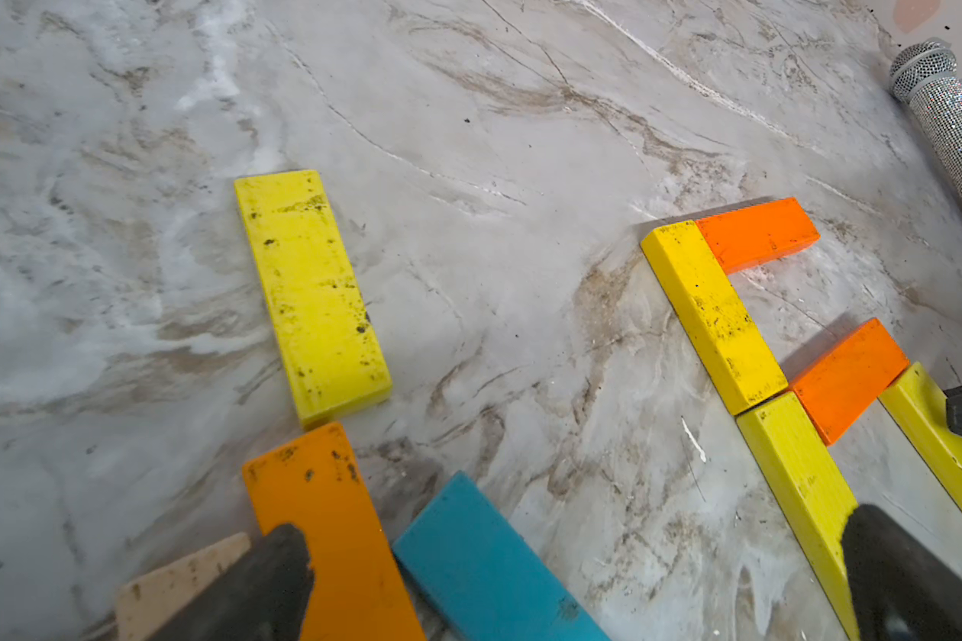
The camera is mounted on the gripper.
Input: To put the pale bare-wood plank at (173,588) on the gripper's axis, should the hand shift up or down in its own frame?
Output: Down
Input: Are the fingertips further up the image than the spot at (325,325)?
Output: No
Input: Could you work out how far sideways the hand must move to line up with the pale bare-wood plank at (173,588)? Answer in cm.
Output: Left by 9.7 centimetres
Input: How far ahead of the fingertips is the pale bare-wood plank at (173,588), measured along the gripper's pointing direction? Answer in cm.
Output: 1.8 centimetres
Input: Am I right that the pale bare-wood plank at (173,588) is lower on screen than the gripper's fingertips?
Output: Yes
